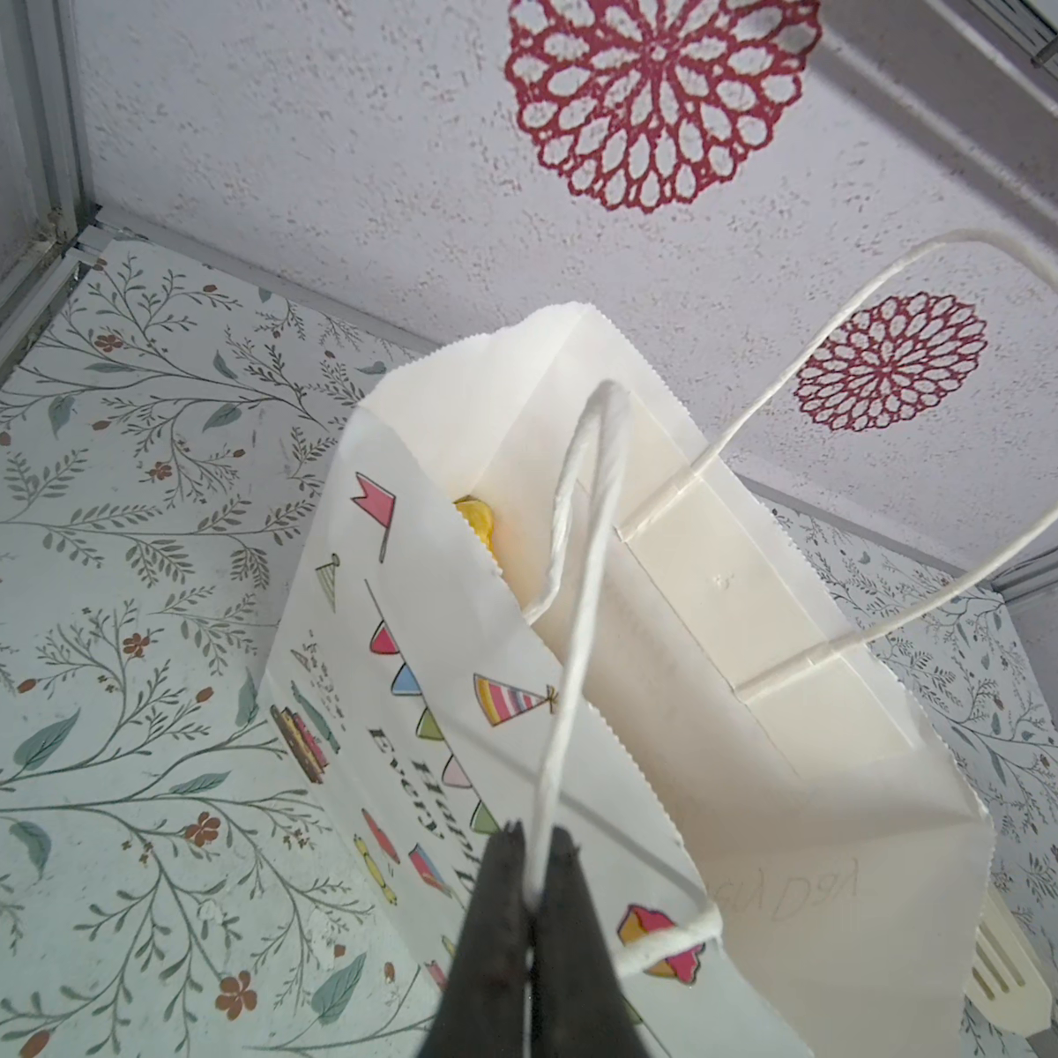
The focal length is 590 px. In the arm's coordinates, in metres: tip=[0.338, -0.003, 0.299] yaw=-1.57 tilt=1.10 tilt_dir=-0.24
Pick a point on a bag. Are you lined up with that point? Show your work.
Bag: pixel (398, 703)
Where the gripper would land if lowered straight down: (295, 919)
Gap right in the image ≈ 0.001 m
Gap up in the image ≈ 0.054 m
Image right, in the arm's axes = (cos(yaw), sin(yaw)) = (cos(-1.57), sin(-1.57)) = (0.001, -1.000)
Image up, in the arm's axes = (-sin(yaw), cos(yaw)) = (1.000, 0.001)
Move = gap right × image right + gap up × image up = 0.001 × (0.001, -1.000) + 0.054 × (1.000, 0.001) = (0.054, -0.001) m
New position = tip + move = (0.338, -0.003) + (0.054, -0.001) = (0.392, -0.004) m
Distance to move = √(0.054² + (-0.001)²) = 0.054 m
Lined up (within 0.02 m)? 0.054 ≥ 0.02, so no
